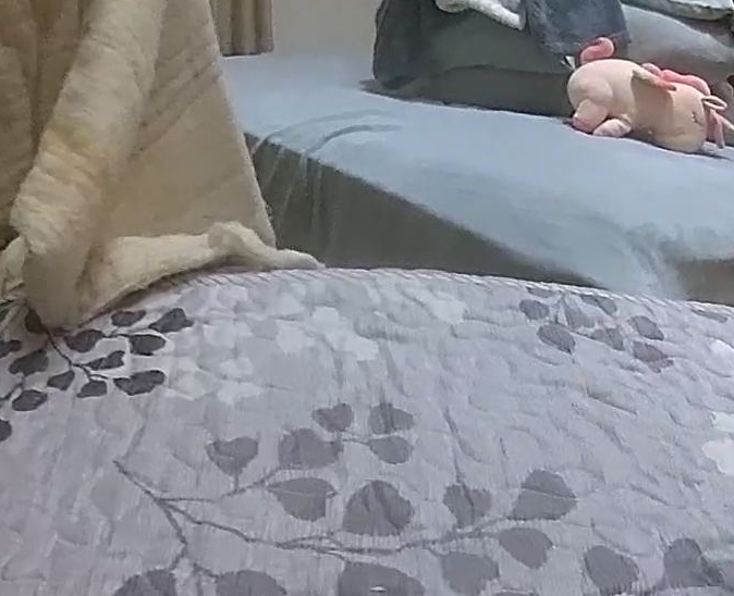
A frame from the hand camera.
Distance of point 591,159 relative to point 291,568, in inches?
My estimate is 33 inches.
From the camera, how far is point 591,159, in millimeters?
904 millimeters from the camera.
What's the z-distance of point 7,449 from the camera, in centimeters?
25 centimeters.
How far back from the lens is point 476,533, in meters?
It's about 0.22 meters away.
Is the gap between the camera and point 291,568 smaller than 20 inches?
yes
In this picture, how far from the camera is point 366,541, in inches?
9 inches from the camera.
